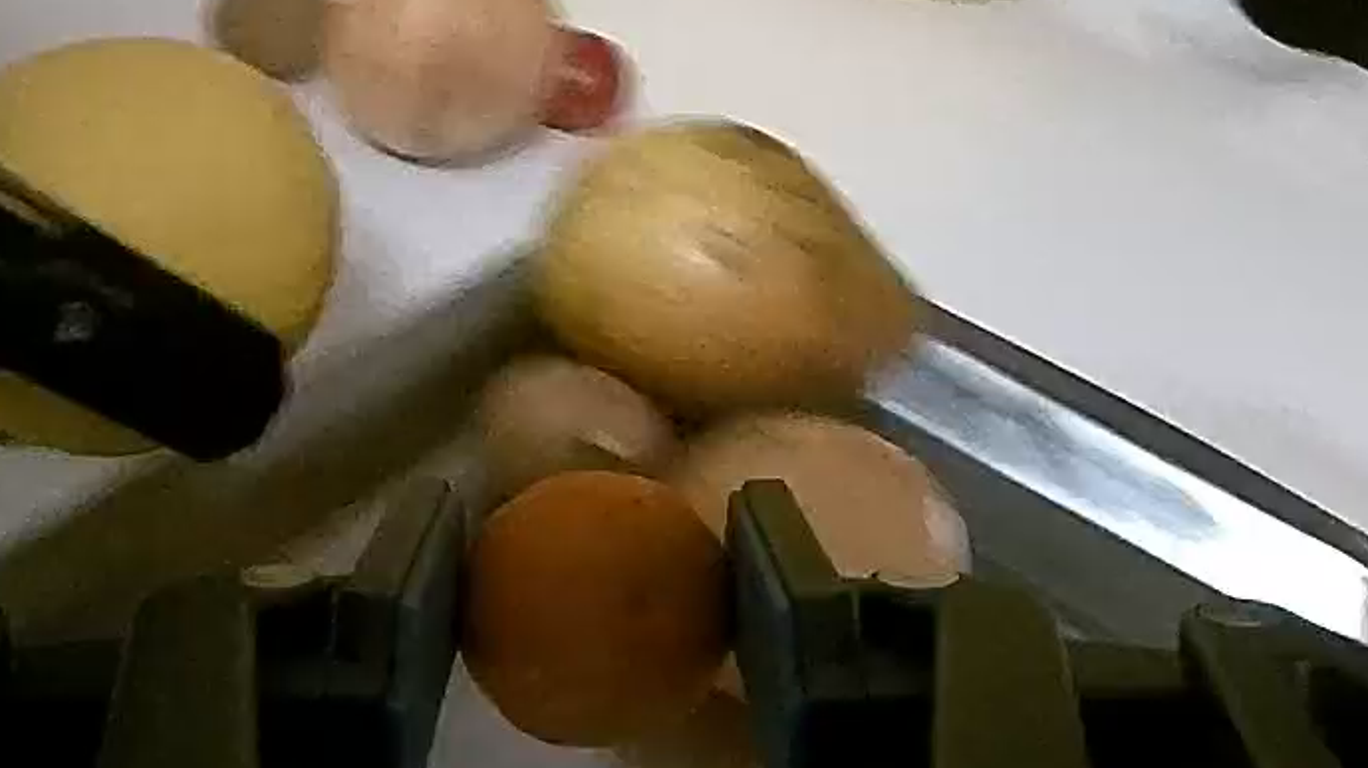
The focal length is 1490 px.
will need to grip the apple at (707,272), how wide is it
6.6 cm
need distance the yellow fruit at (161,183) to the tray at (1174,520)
19.6 cm
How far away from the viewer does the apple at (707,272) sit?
24.4 cm
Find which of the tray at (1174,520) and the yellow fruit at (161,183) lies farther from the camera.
the tray
